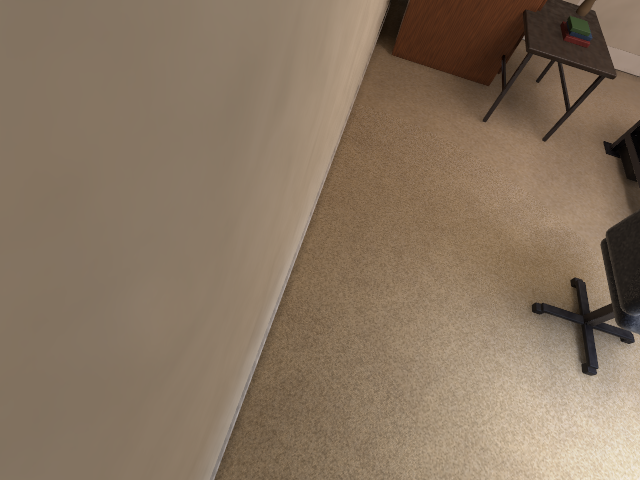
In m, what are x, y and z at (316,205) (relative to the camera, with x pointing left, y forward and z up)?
(0.024, 2.481, 0.241)

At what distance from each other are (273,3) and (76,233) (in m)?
0.355

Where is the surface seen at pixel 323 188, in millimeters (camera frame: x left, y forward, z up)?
(-25, 2572, 373)

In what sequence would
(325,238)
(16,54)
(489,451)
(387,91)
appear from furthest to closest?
(387,91) > (325,238) > (489,451) > (16,54)

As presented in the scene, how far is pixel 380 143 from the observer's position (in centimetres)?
292.0

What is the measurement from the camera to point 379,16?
9.488 feet

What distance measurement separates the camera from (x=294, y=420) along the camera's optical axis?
1762 millimetres

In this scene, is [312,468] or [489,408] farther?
[489,408]

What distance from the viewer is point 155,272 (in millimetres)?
342

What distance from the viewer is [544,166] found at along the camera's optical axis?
10.195ft

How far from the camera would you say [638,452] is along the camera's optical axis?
1.952 meters

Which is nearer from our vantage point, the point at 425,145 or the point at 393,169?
the point at 393,169

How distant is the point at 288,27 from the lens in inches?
20.08

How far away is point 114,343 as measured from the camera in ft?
1.009

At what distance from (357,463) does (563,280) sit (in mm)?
1886

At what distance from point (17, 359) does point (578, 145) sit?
13.784 feet

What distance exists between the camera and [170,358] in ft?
1.545

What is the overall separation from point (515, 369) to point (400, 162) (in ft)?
5.422

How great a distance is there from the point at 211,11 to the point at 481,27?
375.0 centimetres

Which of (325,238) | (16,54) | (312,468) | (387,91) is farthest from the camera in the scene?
(387,91)

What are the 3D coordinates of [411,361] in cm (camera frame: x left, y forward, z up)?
(-51.8, 201.2, -68.8)

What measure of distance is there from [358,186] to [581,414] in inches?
76.11
